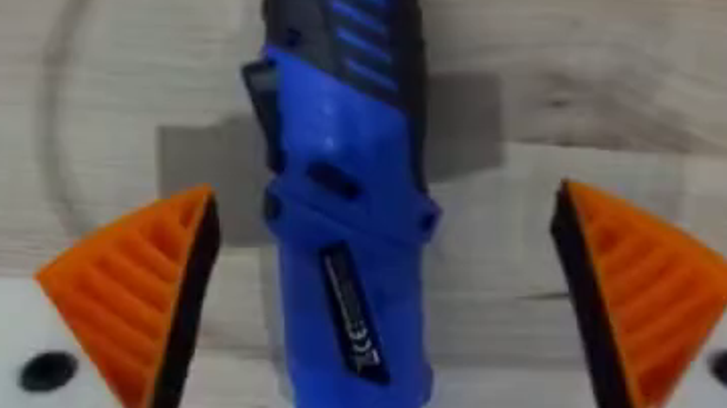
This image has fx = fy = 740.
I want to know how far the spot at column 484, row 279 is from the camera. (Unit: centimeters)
around 27.8 centimeters
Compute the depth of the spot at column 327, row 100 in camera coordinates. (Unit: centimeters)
around 21.3 centimeters
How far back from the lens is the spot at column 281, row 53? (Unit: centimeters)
around 21.3 centimeters
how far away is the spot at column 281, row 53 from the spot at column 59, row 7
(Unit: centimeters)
around 7.7 centimeters
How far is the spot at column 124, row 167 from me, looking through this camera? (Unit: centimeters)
around 25.3 centimeters
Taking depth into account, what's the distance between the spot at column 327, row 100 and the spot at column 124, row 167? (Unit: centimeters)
around 8.3 centimeters
